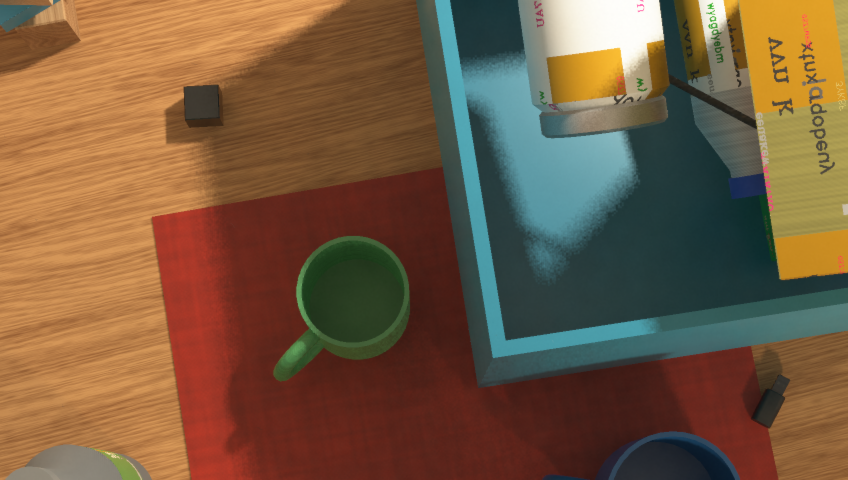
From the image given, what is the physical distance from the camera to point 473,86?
1.132 m

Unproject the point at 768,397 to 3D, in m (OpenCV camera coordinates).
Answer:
(0.226, 0.103, 1.091)

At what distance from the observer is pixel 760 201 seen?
108.1 cm

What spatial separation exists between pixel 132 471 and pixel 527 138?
13.46 inches

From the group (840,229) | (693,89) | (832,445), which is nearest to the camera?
(840,229)

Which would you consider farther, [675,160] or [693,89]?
[675,160]

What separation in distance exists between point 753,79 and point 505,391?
359mm

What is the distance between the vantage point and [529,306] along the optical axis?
1.108 m

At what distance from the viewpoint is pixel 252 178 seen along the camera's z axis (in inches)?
44.30

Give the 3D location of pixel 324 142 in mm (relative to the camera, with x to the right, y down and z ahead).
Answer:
(-68, -66, 1129)

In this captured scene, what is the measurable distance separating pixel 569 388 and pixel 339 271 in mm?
171

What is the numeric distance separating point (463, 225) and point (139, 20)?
31.0 cm

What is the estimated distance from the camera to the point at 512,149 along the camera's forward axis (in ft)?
3.690

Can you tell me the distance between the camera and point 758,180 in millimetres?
1037

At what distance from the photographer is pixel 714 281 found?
111.1 cm

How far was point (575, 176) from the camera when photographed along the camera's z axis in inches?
44.16

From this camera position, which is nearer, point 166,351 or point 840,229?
point 840,229
